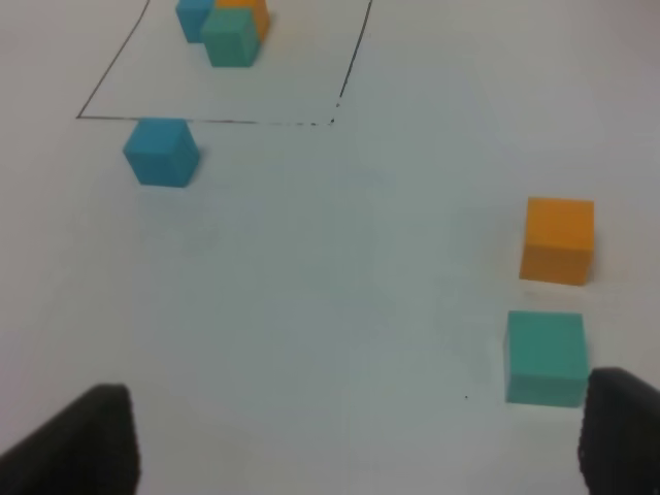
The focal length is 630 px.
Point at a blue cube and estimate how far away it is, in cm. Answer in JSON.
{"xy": [161, 151], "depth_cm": 48.1}
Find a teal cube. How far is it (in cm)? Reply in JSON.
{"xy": [546, 358], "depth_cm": 34.5}
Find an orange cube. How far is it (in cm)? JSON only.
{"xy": [558, 238], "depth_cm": 39.0}
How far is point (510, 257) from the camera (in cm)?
42.9
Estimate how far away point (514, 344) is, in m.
0.353
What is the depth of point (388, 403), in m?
0.373
